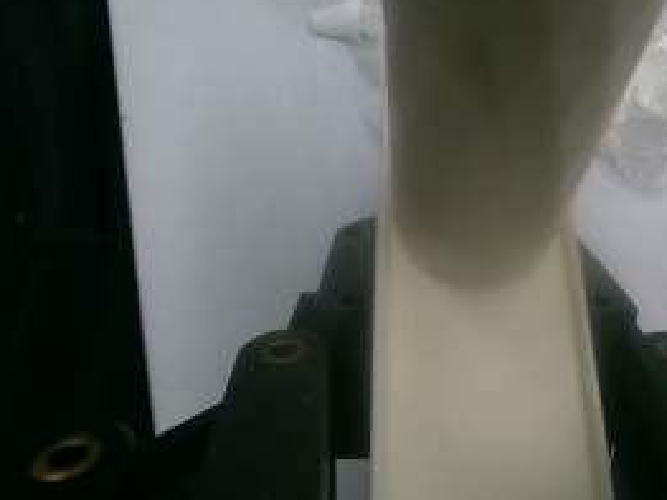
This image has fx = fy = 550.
Point (26, 196) vs the point seen at (478, 364): is the first one nearer the camera? Write 1 for yes and 0 for no.
Answer:
0
So how far is point (541, 239) from the point seen at (478, 364)? Say it as you would aloud.
Answer:
two centimetres
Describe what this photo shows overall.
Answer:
A close-up view from a gripper looks down on a pale surface, with a long cream-coloured piece running up from the bottom and a rounded, greyish form above it. Dark gripper parts with brass-coloured rings sit along the lower part of the view. A dark area fills the left side, and something white and crumpled-looking is at the upper right.
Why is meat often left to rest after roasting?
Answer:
Resting lets the juices settle so that less of them run out when the meat is cut.
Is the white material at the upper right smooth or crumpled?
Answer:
It looks crumpled and uneven.
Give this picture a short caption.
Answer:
Gripper view over a pale surface
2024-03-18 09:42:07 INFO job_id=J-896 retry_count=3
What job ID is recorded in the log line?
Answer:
The job ID is J-896.
